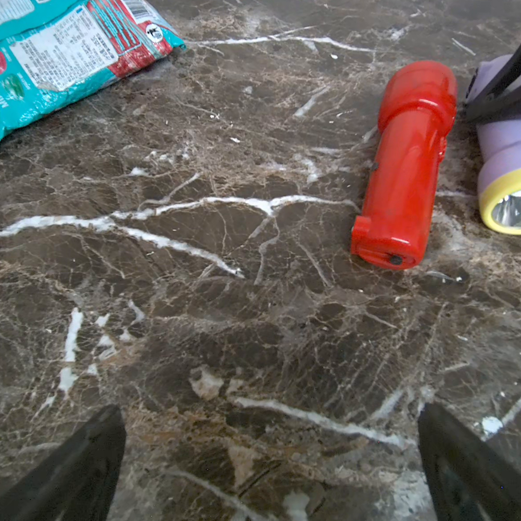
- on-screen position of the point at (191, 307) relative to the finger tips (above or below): above
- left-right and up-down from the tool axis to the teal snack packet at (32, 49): left by 168 mm; up by 113 mm
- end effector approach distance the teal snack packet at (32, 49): 188 mm
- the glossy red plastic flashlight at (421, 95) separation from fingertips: 183 mm
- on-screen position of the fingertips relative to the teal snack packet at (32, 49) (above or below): below
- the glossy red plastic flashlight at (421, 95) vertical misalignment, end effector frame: up by 86 mm
